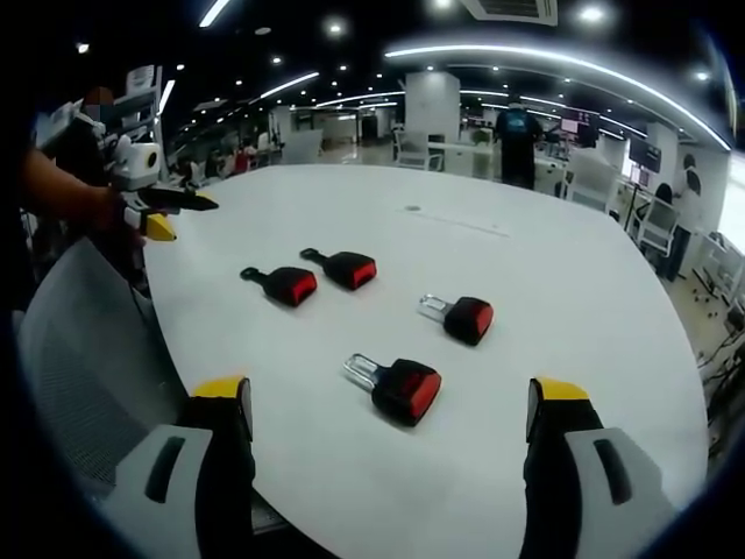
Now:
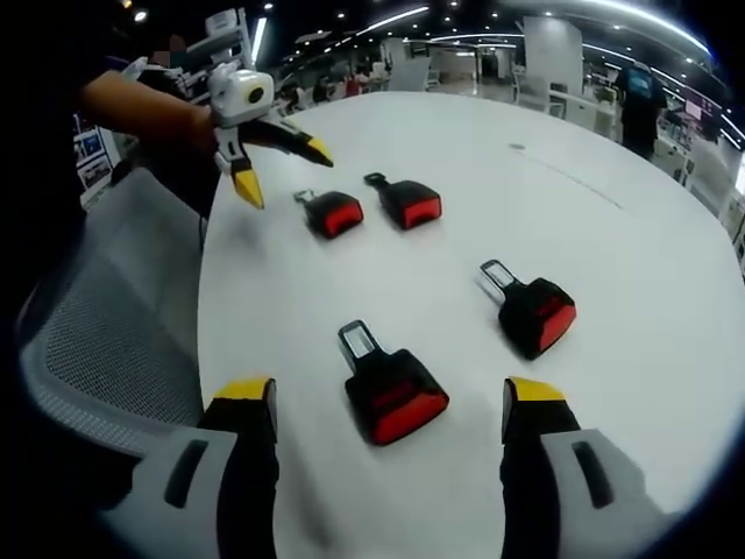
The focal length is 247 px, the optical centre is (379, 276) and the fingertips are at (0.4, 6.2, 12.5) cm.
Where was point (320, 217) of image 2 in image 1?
[283, 289]
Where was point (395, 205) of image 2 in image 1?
[339, 272]
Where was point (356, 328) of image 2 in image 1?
[357, 359]
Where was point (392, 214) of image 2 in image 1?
[337, 280]
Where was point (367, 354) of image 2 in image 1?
[375, 370]
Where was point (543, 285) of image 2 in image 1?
[467, 301]
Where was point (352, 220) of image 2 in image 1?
[309, 288]
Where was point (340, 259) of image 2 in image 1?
[312, 318]
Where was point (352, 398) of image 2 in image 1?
[376, 403]
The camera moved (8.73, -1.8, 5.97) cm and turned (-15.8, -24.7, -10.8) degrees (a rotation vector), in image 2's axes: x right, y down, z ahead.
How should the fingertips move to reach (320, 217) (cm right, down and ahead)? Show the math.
Same point in image 1: (283, 289)
Lens distortion: small
Corrected for the turn = (283, 289) rotated by (15.8, 24.7, 10.8) degrees = (399, 213)
Disparity in x = 399 − 320 = 79 px
Pixels from centre = 399 − 379 = 20 px
Depth = (focal length × move right − pixels from centre × move ahead) / disparity = (247 × 8.73 − 20 × 5.97) / 79 = (2156.31 − 119.4) / 79 = 2036.91 / 79 = 25.8 cm
Right of the camera ≈ -6.3 cm
Down from the camera ≈ -6.5 cm
From the fingertips = (right, down, depth) − fingertips = (-6.3, -6.5, 25.8) − (0.4, 6.2, 12.5) = (-6.7, -12.7, 13.3) cm
If I closed now, would that point be between the fingertips? no
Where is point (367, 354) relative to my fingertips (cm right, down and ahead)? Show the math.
Same point in image 1: (375, 370)
Lens distortion: small
Corrected for the turn = (375, 370) rotated by (15.8, 24.7, 10.8) degrees = (472, 309)
Disparity in x = 472 − 367 = 105 px
Pixels from centre = 472 − 379 = 93 px
Depth = (focal length × move right − pixels from centre × move ahead) / disparity = (247 × 8.73 − 93 × 5.97) / 105 = (2156.31 − 555.21) / 105 = 1601.1 / 105 = 15.2 cm
Right of the camera ≈ -0.8 cm
Down from the camera ≈ 5.0 cm
From the fingertips = (right, down, depth) − fingertips = (-0.8, 5.0, 15.2) − (0.4, 6.2, 12.5) = (-1.2, -1.2, 2.7) cm
If I closed now, would that point be between the fingertips? no
